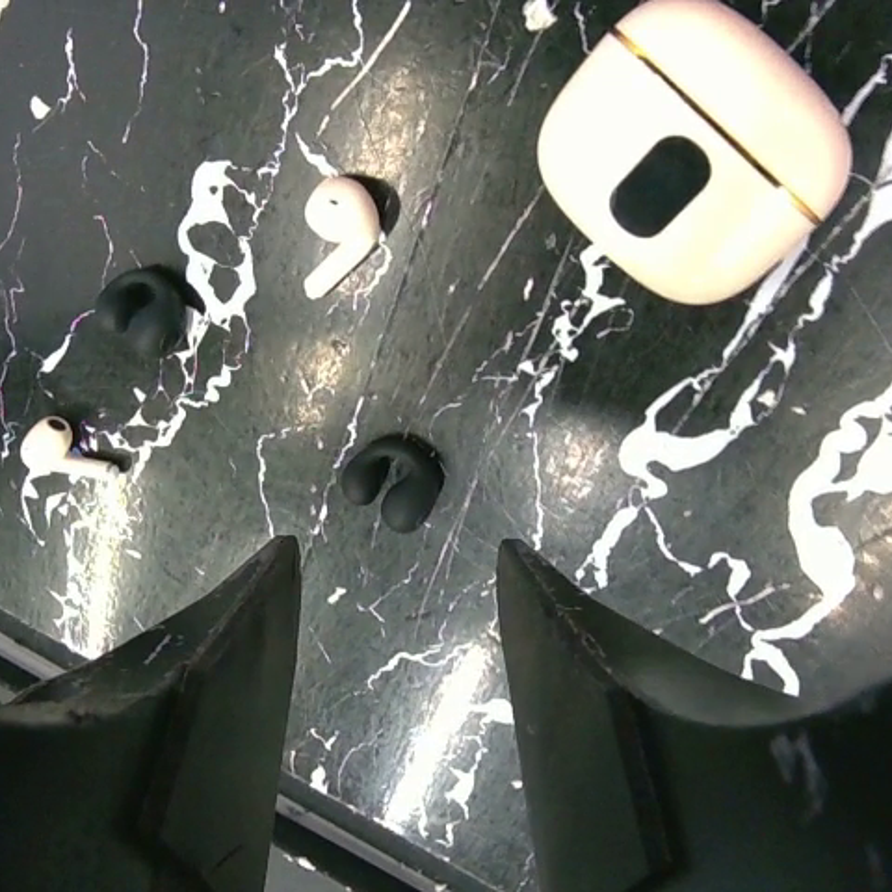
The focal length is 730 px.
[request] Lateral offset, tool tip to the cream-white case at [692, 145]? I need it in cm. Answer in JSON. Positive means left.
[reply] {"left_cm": -5}
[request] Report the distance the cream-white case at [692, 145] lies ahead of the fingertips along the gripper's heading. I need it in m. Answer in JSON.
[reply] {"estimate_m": 0.04}
